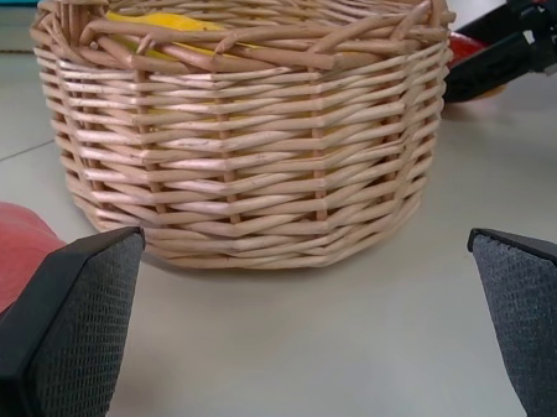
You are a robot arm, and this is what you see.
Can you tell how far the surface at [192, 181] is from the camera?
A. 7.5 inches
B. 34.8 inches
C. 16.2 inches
A. 7.5 inches
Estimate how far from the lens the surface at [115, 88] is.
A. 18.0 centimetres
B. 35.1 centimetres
A. 18.0 centimetres
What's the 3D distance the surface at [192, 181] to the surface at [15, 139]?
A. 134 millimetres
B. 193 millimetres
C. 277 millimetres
B. 193 millimetres
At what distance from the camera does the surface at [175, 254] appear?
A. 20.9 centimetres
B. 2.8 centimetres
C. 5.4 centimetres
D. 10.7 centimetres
A. 20.9 centimetres
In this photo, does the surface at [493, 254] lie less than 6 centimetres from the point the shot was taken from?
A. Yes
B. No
B. No
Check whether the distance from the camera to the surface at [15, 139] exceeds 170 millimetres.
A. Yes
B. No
A. Yes
